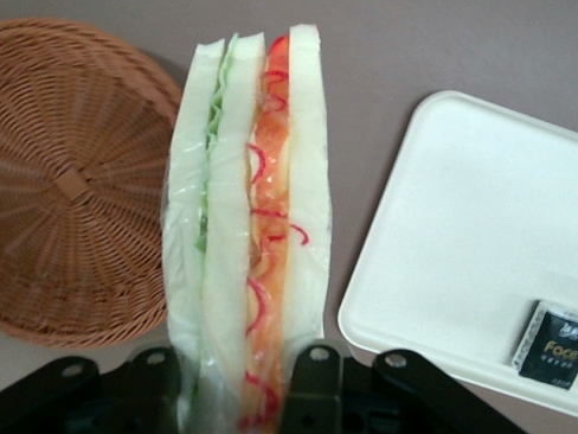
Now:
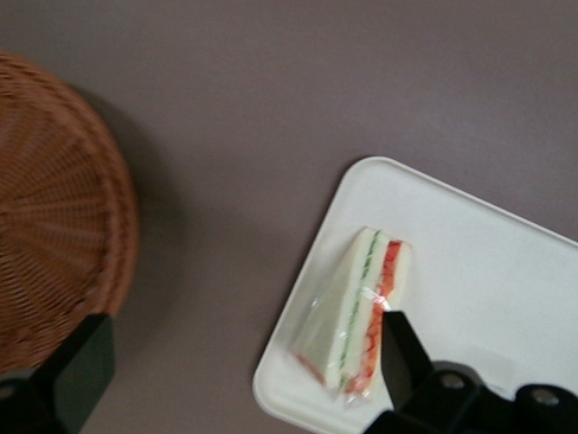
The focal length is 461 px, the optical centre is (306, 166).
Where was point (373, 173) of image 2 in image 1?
[443, 109]
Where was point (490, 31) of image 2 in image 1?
out of view
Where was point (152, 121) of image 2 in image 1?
hidden
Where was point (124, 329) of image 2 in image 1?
hidden
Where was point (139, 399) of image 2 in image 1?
hidden
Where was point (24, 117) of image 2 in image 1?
[95, 85]
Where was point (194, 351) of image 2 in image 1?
hidden
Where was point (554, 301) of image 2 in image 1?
out of view
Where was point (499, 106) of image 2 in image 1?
[571, 26]
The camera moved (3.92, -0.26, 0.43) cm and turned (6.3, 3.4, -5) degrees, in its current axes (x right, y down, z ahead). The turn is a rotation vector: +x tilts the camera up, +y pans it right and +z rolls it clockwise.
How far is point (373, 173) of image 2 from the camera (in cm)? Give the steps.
Match in image 1: (443, 109)
Lens distortion: small
Without the rotation = (443, 109) rotated by (-6.3, -3.4, 5) degrees = (415, 171)
Parallax in x = 415 − 373 = 42 px
Pixels from centre = 415 − 306 = 109 px
Depth = (focal length × move right − pixels from centre × move ahead) ÷ parallax = (461 × 3.92 − 109 × 0.43) ÷ 42 = (1807.12 − 46.87) ÷ 42 = 1760.25 ÷ 42 = 41.9 cm
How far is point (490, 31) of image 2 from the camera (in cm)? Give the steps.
Match in image 1: out of view, so can't triangulate
Estimated depth ≈ 41.5 cm
